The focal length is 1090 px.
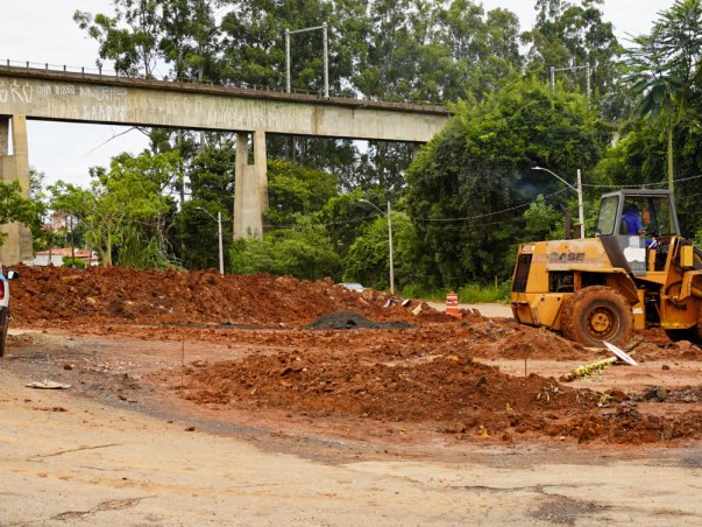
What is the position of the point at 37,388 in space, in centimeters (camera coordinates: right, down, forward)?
(-426, 170, 1494)

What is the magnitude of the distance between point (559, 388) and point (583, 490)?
563 cm

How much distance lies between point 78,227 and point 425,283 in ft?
74.4

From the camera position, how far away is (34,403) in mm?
13557

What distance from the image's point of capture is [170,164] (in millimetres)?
71379

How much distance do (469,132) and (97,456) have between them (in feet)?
186

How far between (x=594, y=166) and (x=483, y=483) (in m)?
57.5

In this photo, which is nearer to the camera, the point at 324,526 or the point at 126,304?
the point at 324,526

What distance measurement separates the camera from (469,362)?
1597 cm

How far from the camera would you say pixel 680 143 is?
5789 cm

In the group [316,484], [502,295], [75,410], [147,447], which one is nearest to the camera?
[316,484]

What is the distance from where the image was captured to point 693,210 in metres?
58.1

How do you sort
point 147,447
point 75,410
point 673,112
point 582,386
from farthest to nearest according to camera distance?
point 673,112 → point 582,386 → point 75,410 → point 147,447

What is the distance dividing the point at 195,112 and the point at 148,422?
170 feet

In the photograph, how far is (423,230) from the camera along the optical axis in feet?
229

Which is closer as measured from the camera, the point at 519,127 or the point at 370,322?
the point at 370,322

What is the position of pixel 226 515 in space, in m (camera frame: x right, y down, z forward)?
(-0.88, 1.78, 7.76)

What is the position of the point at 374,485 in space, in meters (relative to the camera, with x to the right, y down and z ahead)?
(0.19, 1.84, 9.14)

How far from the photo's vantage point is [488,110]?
217ft

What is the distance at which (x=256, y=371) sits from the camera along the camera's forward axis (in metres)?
16.8

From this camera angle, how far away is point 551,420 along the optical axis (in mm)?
13045

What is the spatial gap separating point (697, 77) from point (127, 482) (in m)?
49.4

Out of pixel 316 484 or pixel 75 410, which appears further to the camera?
pixel 75 410
